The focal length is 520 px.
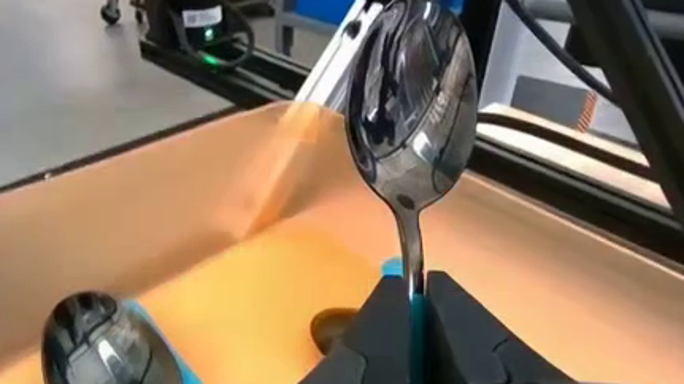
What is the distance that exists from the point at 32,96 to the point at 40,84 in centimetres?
11.1

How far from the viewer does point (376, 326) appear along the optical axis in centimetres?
7.9

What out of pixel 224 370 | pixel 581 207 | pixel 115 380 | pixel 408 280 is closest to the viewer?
pixel 408 280

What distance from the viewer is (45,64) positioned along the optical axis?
7.509 feet

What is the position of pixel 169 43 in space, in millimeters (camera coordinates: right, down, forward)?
(-151, -129, 452)

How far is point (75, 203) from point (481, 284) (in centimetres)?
17.1

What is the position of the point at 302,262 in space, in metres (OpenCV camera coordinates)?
(-0.020, 0.035, 0.255)

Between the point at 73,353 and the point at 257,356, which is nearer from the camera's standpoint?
the point at 73,353

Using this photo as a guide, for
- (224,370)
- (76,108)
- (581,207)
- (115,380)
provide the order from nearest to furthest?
(115,380), (224,370), (581,207), (76,108)

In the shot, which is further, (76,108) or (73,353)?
(76,108)

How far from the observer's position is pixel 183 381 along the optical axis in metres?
0.18

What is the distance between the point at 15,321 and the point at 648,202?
1.053 feet

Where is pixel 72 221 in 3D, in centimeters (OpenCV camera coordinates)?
(-10.2, 1.1, 19.4)

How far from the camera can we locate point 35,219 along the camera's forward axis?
0.602 ft

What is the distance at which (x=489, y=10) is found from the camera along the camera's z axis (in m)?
1.10

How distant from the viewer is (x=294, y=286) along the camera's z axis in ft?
0.79

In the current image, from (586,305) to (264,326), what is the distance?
0.13 m

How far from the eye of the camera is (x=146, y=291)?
0.742ft

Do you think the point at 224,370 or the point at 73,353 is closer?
the point at 73,353

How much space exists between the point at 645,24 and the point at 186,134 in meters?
0.20

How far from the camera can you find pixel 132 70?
7.536 feet

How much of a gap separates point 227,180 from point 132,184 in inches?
1.93

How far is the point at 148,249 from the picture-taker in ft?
0.73
